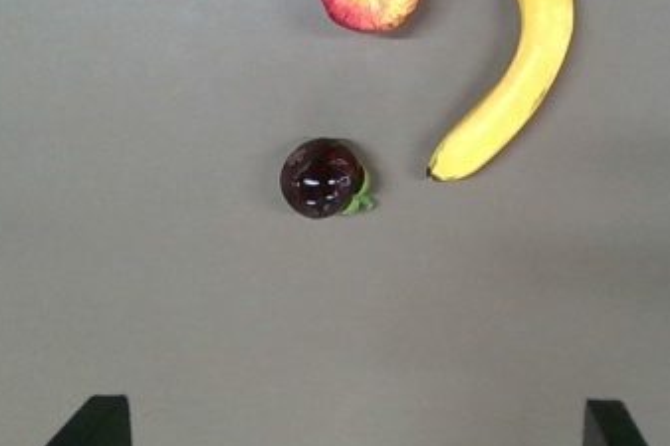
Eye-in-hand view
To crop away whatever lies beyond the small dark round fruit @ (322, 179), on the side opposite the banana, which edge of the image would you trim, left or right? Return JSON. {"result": "left"}
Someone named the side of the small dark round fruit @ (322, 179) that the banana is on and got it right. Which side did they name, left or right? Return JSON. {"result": "right"}
